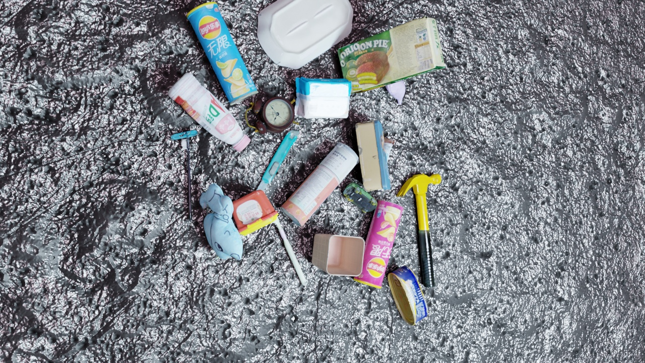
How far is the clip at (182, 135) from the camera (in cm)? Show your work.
Opposite edges: (170, 137), (197, 132)
Real size parallel to the image plane: about 6.0 cm
Size in pixels = sqrt((197 - 170)^2 + (137 - 132)^2) = 27 px
Focal length: about 460 px
Depth = focal length * real size / size in pixels = 460 * 6.0 / 27 = 102.2 cm
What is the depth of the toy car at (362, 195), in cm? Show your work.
Opposite edges: (346, 186), (375, 209)
Real size parallel to the image plane: about 9.1 cm
Size in pixels = sqrt((375 - 346)^2 + (209 - 186)^2) = 37 px
Depth = focal length * real size / size in pixels = 460 * 9.1 / 37 = 113.1 cm
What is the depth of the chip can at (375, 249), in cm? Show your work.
Opposite edges: (392, 202), (366, 284)
Real size parallel to the image plane: about 21.5 cm
Size in pixels = sqrt((392 - 366)^2 + (284 - 202)^2) = 86 px
Depth = focal length * real size / size in pixels = 460 * 21.5 / 86 = 115.0 cm
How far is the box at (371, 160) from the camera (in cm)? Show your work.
Opposite edges: (368, 121), (377, 190)
Real size parallel to the image plane: about 16.9 cm
Size in pixels = sqrt((377 - 368)^2 + (190 - 121)^2) = 70 px
Depth = focal length * real size / size in pixels = 460 * 16.9 / 70 = 111.1 cm
